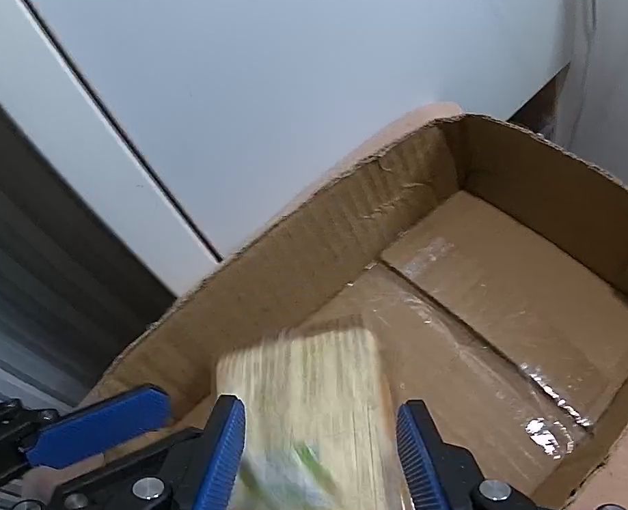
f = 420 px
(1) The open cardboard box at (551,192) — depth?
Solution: 20.2 cm, roughly.
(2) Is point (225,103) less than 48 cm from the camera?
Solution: yes
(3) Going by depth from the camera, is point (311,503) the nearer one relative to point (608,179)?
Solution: yes
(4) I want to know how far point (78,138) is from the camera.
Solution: Around 19.6 cm.
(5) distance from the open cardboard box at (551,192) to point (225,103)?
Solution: 20.1 cm
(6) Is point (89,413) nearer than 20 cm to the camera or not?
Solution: yes
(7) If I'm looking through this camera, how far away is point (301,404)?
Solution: I'd estimate 16.3 cm.
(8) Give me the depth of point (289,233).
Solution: About 21.3 cm from the camera.
